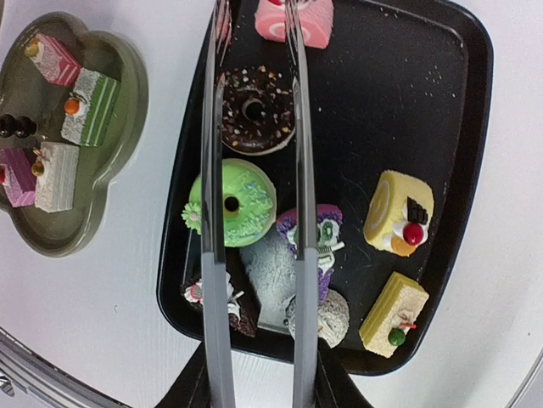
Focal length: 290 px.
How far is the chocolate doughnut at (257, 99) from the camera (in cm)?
21.4
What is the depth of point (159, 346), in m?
0.273
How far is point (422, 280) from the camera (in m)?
0.230
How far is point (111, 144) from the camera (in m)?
0.241
